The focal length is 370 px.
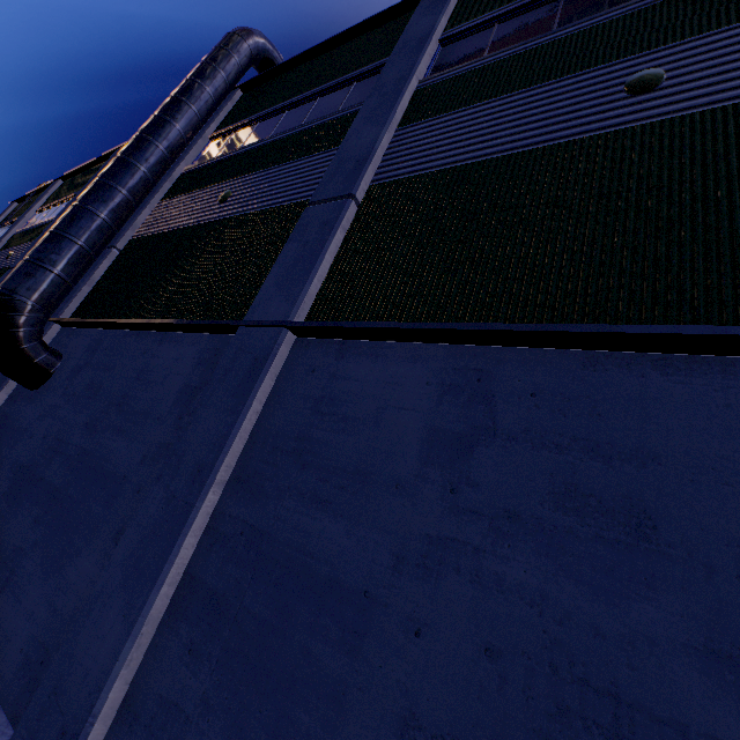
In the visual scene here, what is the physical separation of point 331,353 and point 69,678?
4.11 meters

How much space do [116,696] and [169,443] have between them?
8.59ft

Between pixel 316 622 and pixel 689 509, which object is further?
pixel 316 622

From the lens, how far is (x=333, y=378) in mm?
4293

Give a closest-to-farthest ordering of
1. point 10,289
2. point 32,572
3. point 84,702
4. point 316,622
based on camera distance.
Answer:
point 316,622 < point 84,702 < point 32,572 < point 10,289

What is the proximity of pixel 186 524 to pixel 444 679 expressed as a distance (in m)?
2.85

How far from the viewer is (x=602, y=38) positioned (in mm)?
5270

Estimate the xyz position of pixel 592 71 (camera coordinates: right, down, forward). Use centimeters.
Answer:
(301, -405, 501)

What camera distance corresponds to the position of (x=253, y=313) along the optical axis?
210 inches

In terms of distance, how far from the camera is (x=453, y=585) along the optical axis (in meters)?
2.72

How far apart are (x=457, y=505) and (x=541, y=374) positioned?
4.42 feet

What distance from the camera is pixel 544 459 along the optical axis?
2877 millimetres

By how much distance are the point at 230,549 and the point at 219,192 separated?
8501 millimetres

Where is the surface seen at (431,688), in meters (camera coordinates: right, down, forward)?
(0.42, 2.14, 2.48)

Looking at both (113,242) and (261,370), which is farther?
(113,242)

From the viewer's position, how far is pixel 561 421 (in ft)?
9.71

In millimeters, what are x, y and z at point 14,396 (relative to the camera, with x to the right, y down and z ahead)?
(-8055, 589, 8383)

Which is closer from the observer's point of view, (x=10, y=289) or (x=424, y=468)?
(x=424, y=468)

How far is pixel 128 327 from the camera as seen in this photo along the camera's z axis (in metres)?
7.32

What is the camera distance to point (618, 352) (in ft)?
9.96

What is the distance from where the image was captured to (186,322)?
5984 millimetres

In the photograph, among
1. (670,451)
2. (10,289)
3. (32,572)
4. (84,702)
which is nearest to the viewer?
(670,451)

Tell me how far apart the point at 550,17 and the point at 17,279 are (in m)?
11.3
